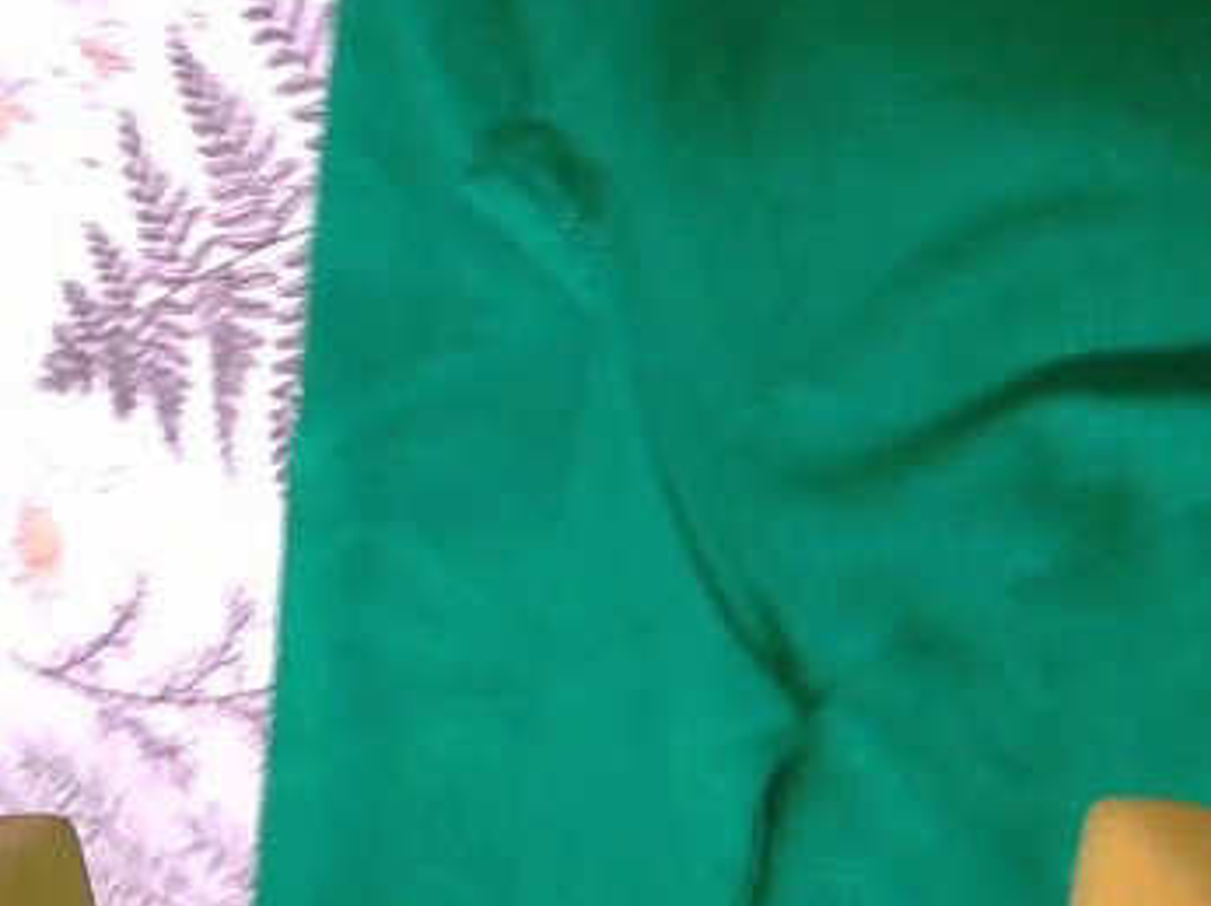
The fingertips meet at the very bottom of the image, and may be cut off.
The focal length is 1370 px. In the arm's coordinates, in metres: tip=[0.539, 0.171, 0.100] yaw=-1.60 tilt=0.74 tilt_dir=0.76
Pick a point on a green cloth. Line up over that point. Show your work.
Green cloth: pixel (995, 250)
Going straight down, the gripper lands at: (933, 689)
Offset right in the image ≈ 0.011 m
Offset up in the image ≈ 0.048 m
Image right, in the arm's axes = (cos(yaw), sin(yaw)) = (cos(-1.60), sin(-1.60)) = (-0.029, -1.000)
Image up, in the arm's axes = (-sin(yaw), cos(yaw)) = (1.000, -0.029)
Move = offset right × image right + offset up × image up = 0.011 × (-0.029, -1.000) + 0.048 × (1.000, -0.029) = (0.048, -0.012) m
Goal = tip + move = (0.539, 0.171) + (0.048, -0.012) = (0.587, 0.159) m
Length of the move = √(0.048² + (-0.012)²) = 0.049 m
Lined up to begin with (within 0.02 m)? 0.049 ≥ 0.02, so no
